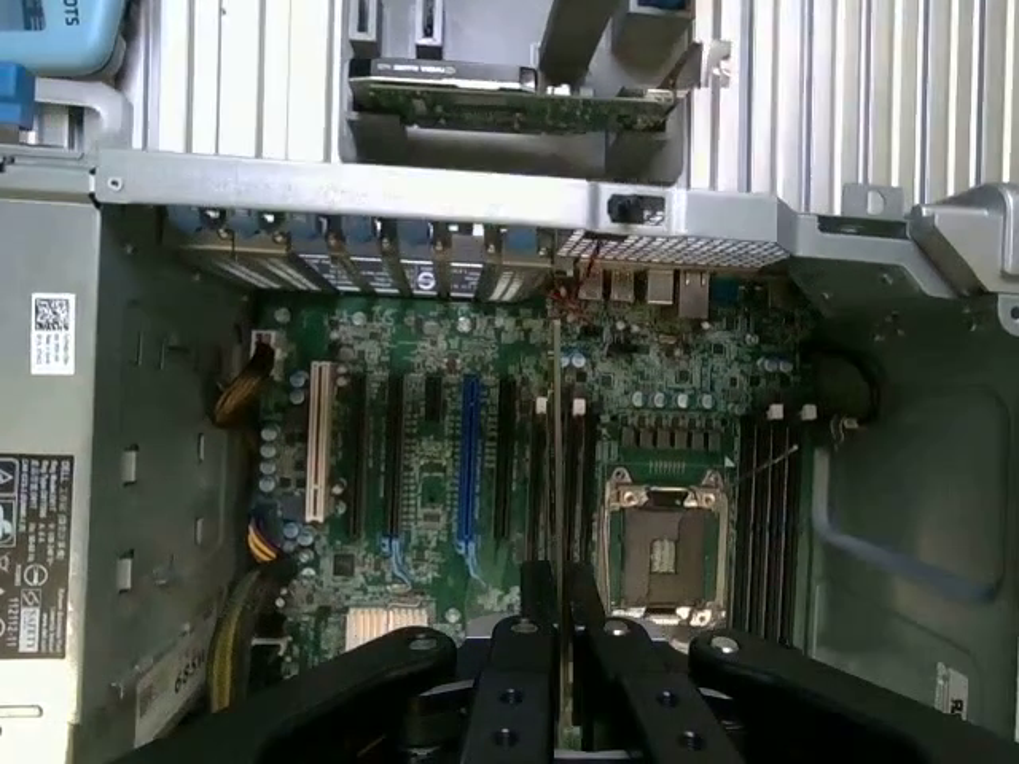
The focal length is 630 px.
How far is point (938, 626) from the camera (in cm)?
27.7
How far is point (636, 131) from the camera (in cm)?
33.6
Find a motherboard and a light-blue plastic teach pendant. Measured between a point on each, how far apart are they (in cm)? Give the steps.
Motherboard: pixel (422, 470), depth ~ 35.3 cm
Light-blue plastic teach pendant: pixel (58, 38), depth ~ 32.1 cm
Offset across the image ~ 29.3 cm
Depth offset = 35.3 - 32.1 = 3.2 cm
Distance = sqrt(offset across the image**2 + depth offset**2) = sqrt(29.3**2 + 3.2**2) = 29.5 cm
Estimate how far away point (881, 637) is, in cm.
31.4
